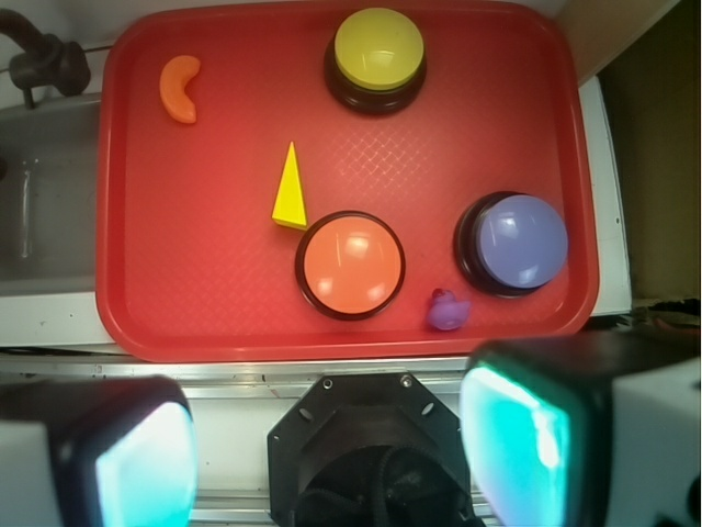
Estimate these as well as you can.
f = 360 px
[request] Any idea how far pixel 471,189 is from pixel 212,158 (mm)? Leave out the unit.
[reply] 222
[request] Say the depth of pixel 273,265. (in mm) Leave out the unit.
[reply] 300
[request] In this photo, does pixel 442,17 lie less than 400 millimetres from the point the shot was taken from? (Y/N)
[reply] Y.
[request] What distance separates pixel 212,158 from the camera (mm)? Leave out the unit.
[reply] 307
[request] Find the distance between pixel 394,138 and the camera. (in mm) Leave out the unit.
[reply] 307
